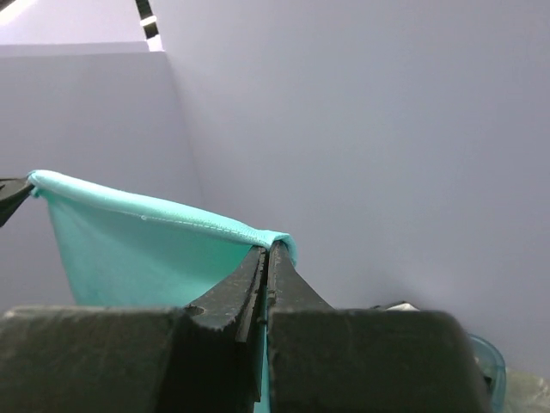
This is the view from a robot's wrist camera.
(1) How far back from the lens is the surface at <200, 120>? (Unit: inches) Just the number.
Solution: 41.4
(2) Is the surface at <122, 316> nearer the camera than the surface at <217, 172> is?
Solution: Yes
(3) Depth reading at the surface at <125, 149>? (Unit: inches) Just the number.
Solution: 37.5
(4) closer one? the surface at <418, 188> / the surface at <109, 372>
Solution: surface at <109, 372>
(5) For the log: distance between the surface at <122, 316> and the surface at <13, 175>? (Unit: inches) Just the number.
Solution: 36.3
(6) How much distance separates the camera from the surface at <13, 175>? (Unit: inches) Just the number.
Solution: 29.3
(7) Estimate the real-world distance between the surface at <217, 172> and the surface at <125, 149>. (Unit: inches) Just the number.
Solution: 11.2
